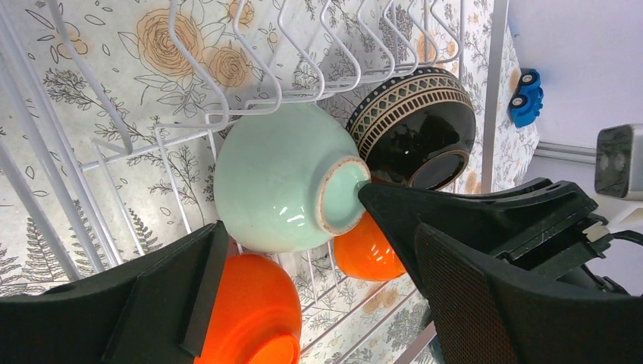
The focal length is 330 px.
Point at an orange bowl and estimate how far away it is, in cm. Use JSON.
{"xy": [367, 259], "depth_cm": 28.9}
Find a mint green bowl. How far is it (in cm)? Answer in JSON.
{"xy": [291, 174], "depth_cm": 19.3}
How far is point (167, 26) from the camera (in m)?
0.20
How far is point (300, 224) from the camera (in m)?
0.20
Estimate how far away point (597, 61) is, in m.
0.50
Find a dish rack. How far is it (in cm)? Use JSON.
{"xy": [20, 83], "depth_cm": 16.2}
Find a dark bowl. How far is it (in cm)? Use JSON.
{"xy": [412, 121], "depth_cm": 23.1}
